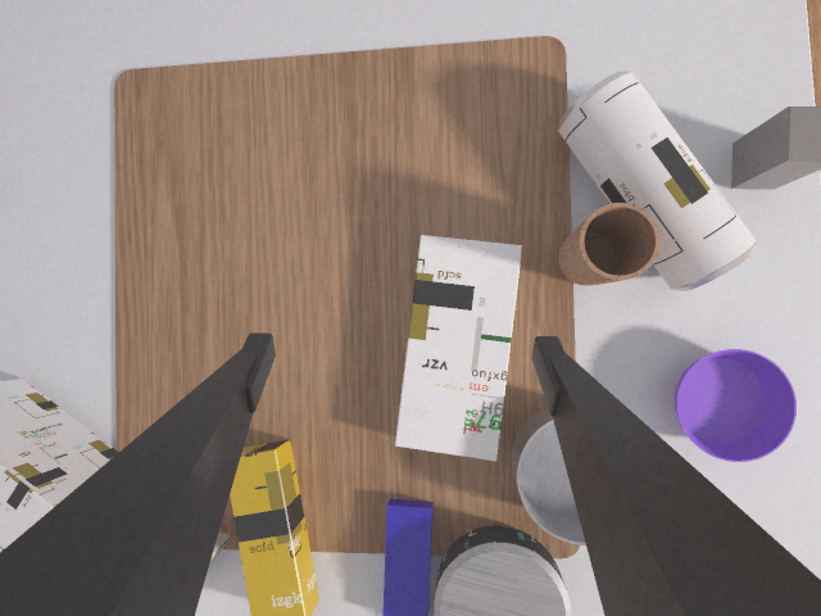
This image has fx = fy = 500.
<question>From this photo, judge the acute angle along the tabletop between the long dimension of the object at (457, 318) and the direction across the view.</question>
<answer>Approximately 83°.</answer>
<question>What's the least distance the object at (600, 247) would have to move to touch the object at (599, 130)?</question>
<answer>Approximately 0.6 cm.</answer>
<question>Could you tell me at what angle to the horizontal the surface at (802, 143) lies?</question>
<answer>Approximately 0°.</answer>
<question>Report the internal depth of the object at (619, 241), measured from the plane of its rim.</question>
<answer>Approximately 6.7 cm.</answer>
